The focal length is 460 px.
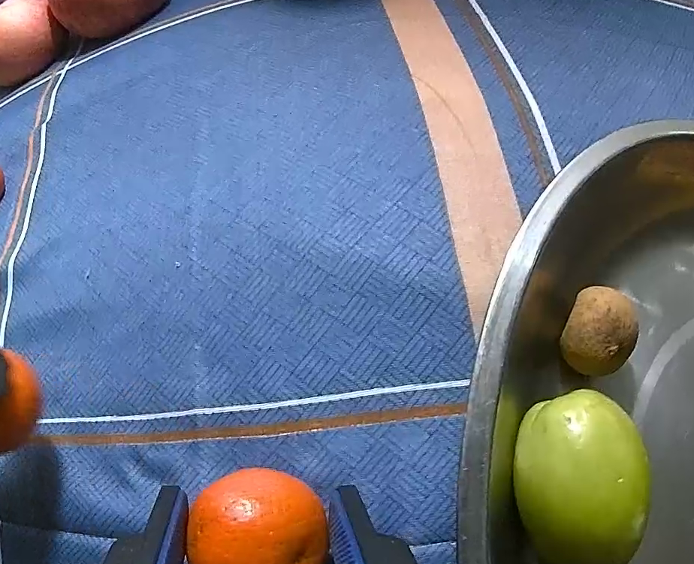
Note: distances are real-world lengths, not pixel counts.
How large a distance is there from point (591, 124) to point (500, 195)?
0.06 m

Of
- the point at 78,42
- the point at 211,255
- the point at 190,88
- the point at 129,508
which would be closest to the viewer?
the point at 129,508

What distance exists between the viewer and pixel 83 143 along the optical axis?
7.93 inches

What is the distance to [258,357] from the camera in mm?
144

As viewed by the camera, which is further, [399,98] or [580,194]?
[399,98]

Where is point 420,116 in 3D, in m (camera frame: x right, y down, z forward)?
(0.030, -0.065, 0.171)

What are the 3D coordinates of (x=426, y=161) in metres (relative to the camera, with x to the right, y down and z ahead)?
(0.030, -0.044, 0.162)

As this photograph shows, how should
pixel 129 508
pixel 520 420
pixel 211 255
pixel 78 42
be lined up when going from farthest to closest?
1. pixel 78 42
2. pixel 211 255
3. pixel 129 508
4. pixel 520 420

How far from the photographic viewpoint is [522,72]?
6.96 inches

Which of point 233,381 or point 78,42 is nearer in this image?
point 233,381

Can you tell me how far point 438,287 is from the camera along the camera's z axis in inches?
5.62

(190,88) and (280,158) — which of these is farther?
(190,88)

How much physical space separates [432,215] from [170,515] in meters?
0.12

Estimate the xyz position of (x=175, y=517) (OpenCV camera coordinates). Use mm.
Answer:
(-38, 53, 89)

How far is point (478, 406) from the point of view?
101mm

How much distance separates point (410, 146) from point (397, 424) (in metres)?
0.10

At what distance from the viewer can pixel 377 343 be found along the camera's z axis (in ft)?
0.46

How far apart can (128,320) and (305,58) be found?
139mm

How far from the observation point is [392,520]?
119 mm

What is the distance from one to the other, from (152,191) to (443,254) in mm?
118

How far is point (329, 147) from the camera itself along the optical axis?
17.1 centimetres

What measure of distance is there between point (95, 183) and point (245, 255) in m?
0.09

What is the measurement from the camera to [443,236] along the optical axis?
15.0 cm
